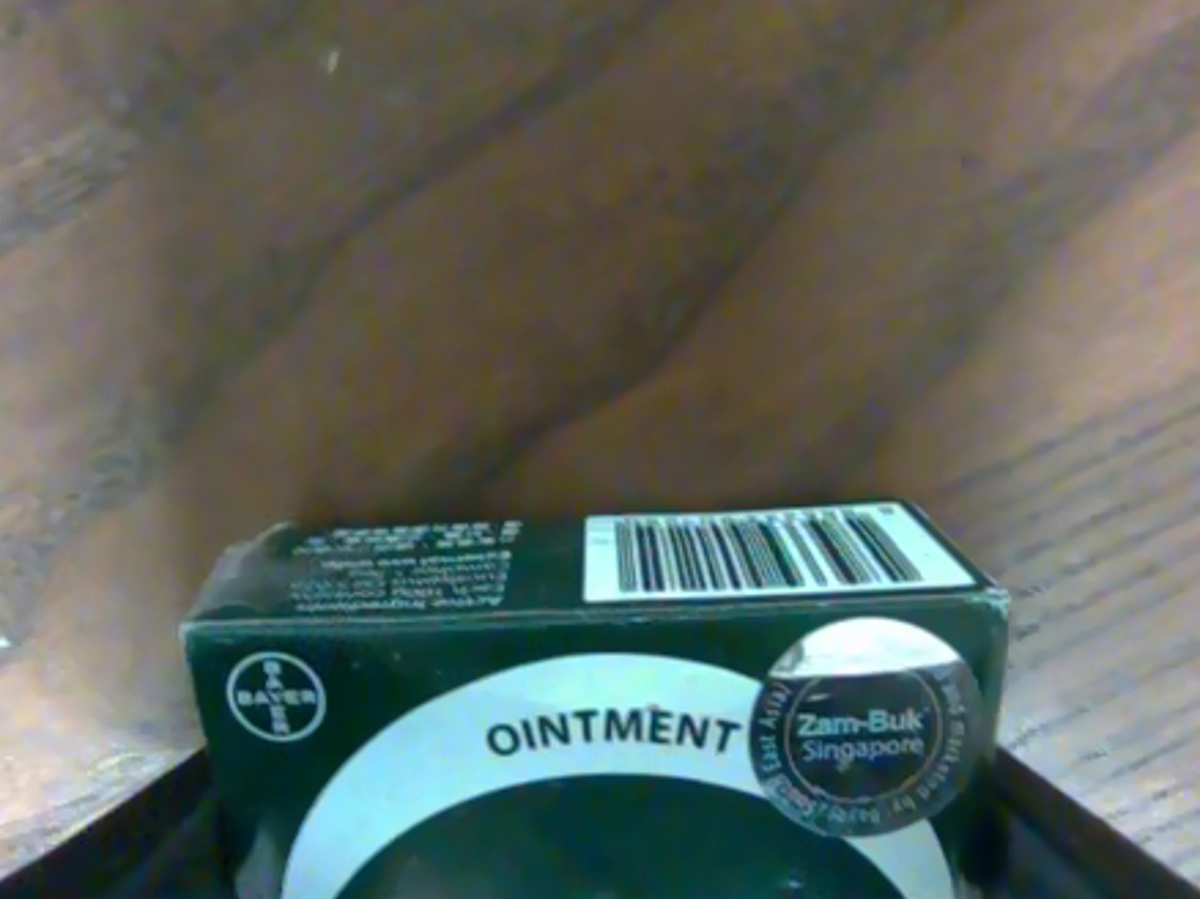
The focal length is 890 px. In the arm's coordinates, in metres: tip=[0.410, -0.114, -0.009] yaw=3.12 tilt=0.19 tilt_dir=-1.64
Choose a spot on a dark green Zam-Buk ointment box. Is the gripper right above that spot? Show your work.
Dark green Zam-Buk ointment box: at (598, 735)
Going straight down, the gripper lands at: (603, 783)
Offset right in the picture ~ 0.000 m
Offset up in the picture ~ 0.019 m
Picture right, in the arm's axes = (cos(yaw), sin(yaw)) = (cos(3.12), sin(3.12)) = (-1.000, 0.022)
Picture up, in the arm's axes = (-sin(yaw), cos(yaw)) = (-0.022, -1.000)
Move = offset right * picture right + offset up * picture up = 0.000 * (-1.000, 0.022) + 0.019 * (-0.022, -1.000) = (0.000, -0.019) m
Goal = tip + move = (0.410, -0.114) + (0.000, -0.019) = (0.410, -0.133) m
Length of the move = sqrt(0.000**2 + (-0.019)**2) = 0.019 m
Lined up (within 0.02 m)? 0.019 < 0.02, so yes
